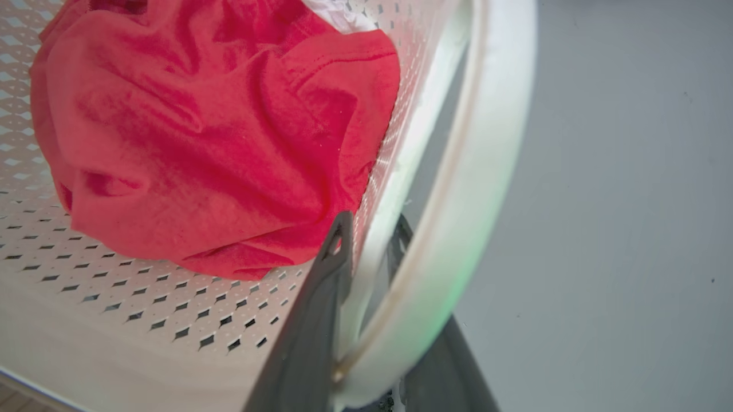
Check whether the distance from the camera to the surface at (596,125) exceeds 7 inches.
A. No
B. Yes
B
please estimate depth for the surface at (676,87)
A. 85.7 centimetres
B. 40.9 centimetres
B
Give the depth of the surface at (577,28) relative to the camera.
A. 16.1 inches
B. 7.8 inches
A
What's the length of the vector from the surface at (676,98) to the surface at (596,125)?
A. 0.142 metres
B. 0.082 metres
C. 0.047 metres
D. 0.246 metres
A
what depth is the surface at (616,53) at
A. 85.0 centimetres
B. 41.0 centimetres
B
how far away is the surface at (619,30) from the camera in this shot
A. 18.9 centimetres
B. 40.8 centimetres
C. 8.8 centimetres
B
